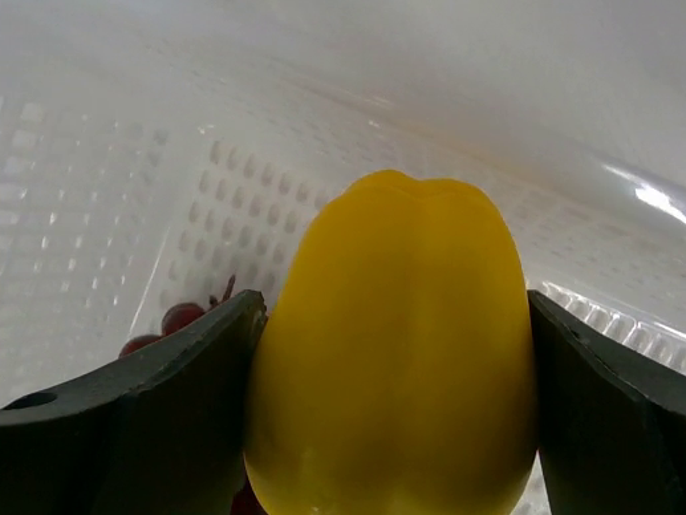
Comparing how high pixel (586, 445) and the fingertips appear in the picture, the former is lower.
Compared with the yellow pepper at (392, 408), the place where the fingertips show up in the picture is higher.
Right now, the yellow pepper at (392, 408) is 5.3 centimeters from the gripper tips.
